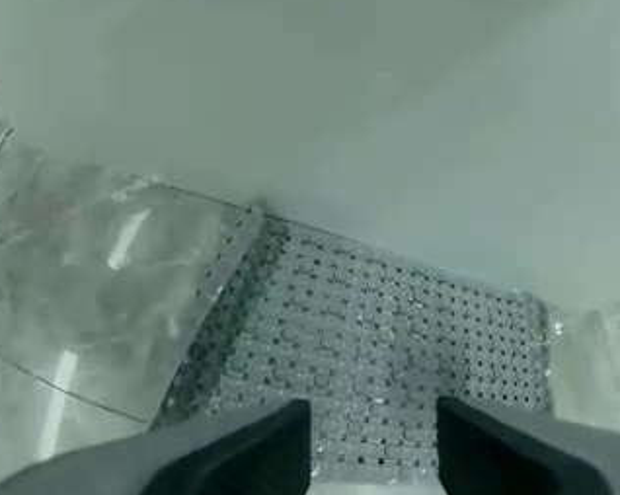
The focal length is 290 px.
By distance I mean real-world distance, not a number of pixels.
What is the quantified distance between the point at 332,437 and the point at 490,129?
42.2 cm

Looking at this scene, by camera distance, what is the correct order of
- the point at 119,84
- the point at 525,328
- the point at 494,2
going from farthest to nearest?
the point at 525,328 > the point at 119,84 > the point at 494,2

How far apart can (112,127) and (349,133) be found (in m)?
0.36

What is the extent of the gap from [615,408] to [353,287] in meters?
0.71

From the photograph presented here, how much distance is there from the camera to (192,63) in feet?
0.98

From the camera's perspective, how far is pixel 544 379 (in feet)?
1.35

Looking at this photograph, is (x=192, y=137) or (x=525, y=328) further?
(x=525, y=328)

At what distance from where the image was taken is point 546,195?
307 millimetres

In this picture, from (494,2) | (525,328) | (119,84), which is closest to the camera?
(494,2)

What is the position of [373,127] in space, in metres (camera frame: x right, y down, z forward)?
(0.068, -0.136, 0.314)

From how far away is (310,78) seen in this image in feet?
0.93

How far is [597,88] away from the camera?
0.18m

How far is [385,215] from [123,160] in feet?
1.45

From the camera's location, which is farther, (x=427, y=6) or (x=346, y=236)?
(x=346, y=236)

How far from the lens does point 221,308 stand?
40.9 centimetres

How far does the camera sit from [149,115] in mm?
377

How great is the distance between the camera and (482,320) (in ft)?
1.51

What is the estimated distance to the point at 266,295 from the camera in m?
0.43

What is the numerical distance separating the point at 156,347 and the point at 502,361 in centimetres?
54.9

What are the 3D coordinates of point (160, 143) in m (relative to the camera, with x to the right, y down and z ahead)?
(-0.224, -0.153, 0.419)

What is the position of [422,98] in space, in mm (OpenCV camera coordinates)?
(108, -154, 266)

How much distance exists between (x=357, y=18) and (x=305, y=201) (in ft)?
0.89
